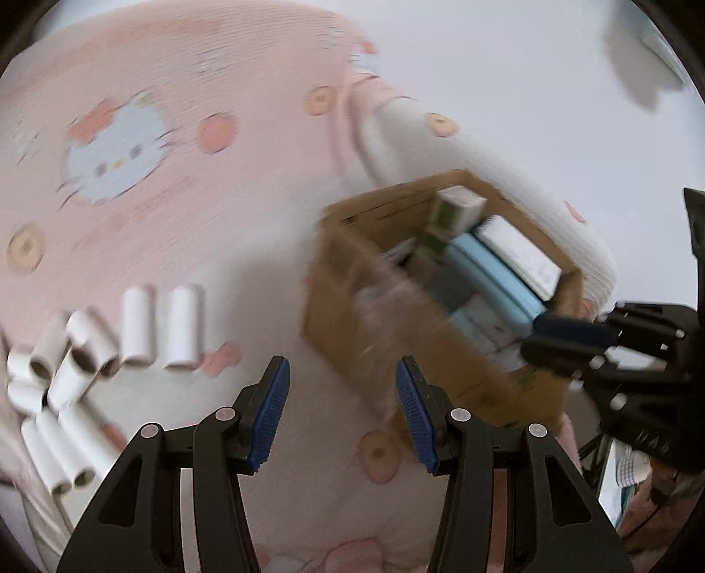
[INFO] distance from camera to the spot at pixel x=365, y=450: 9.6 inches
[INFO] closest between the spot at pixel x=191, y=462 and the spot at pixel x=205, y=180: the spot at pixel x=191, y=462
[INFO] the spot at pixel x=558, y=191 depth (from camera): 11.7 inches
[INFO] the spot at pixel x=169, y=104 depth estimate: 9.7 inches
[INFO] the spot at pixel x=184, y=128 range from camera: 11.0 inches
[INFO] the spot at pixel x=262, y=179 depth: 14.6 inches
